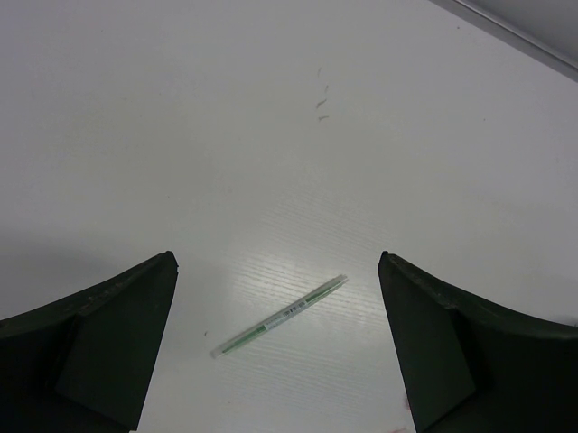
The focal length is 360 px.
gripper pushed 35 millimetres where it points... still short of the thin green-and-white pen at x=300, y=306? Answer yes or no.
Yes
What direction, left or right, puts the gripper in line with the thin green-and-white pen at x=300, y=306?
Right
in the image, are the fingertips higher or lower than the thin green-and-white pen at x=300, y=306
Higher
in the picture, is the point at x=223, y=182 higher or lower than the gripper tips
Higher
